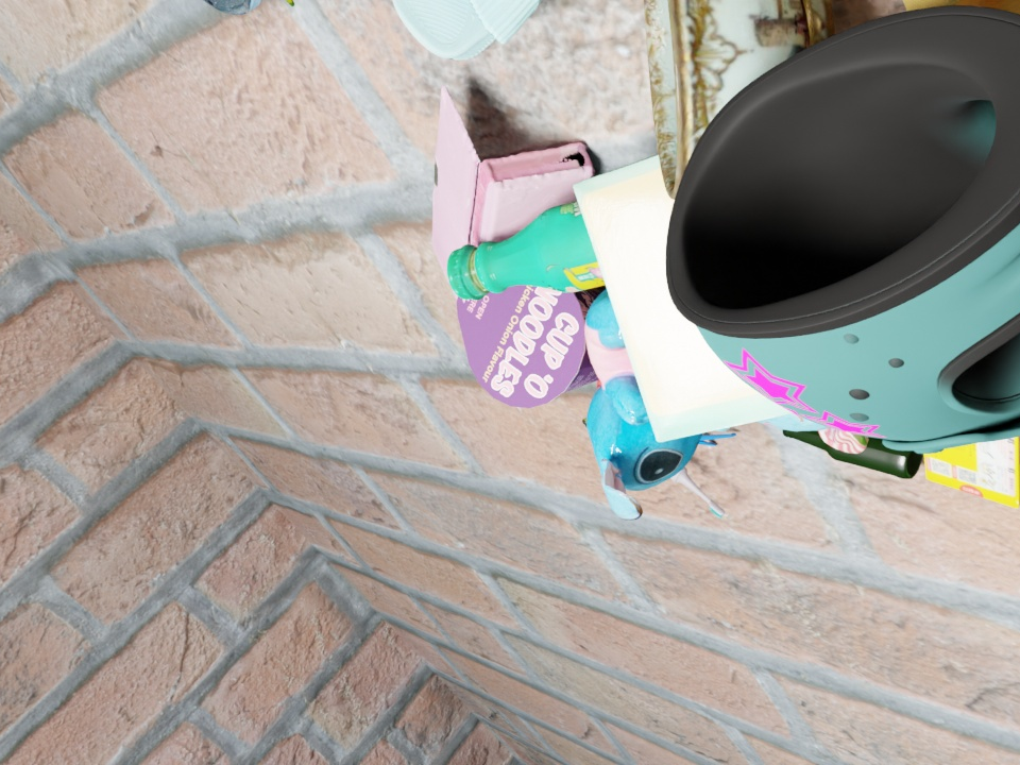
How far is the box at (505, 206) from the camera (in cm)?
86.7
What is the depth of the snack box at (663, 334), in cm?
66.9
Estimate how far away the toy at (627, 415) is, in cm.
79.1
